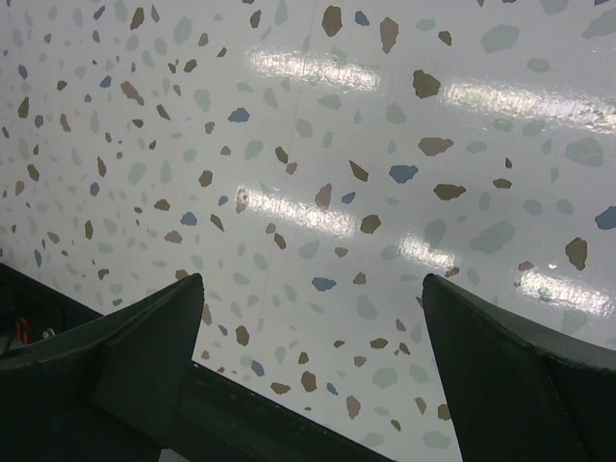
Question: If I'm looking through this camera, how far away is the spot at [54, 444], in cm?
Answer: 6.7 cm, roughly.

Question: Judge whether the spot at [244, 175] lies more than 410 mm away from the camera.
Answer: no

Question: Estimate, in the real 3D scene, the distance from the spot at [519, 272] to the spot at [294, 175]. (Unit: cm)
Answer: That's roughly 16.7 cm.

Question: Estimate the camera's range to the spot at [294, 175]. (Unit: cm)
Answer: Around 28.5 cm.

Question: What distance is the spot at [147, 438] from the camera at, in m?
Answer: Looks like 0.099 m.

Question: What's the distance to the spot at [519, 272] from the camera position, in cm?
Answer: The spot at [519, 272] sits about 23.6 cm away.

